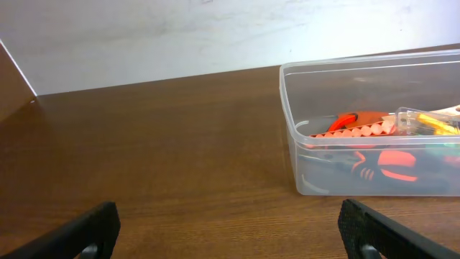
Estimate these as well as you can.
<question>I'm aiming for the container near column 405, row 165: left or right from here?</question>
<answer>Right</answer>
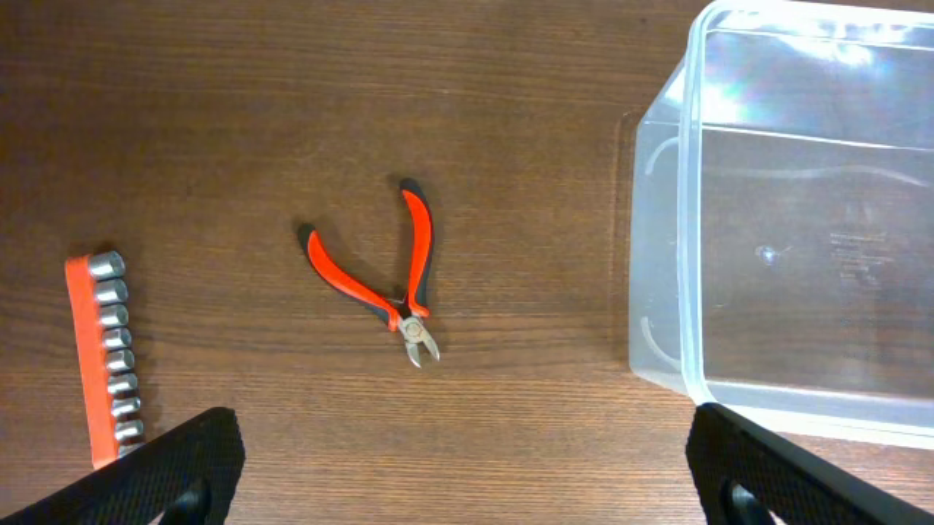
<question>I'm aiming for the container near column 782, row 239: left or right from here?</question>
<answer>Right</answer>
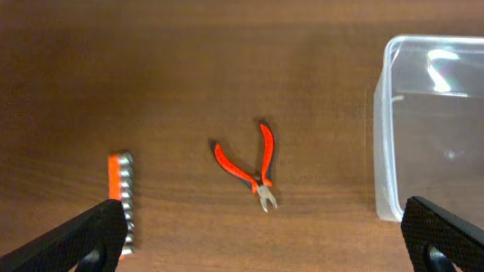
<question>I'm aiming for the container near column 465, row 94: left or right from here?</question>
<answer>Right</answer>
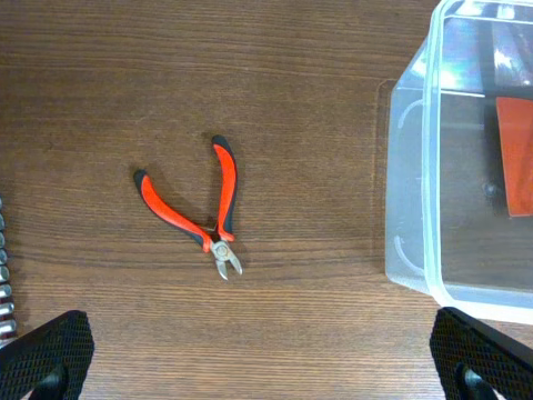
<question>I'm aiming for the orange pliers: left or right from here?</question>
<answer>Left</answer>
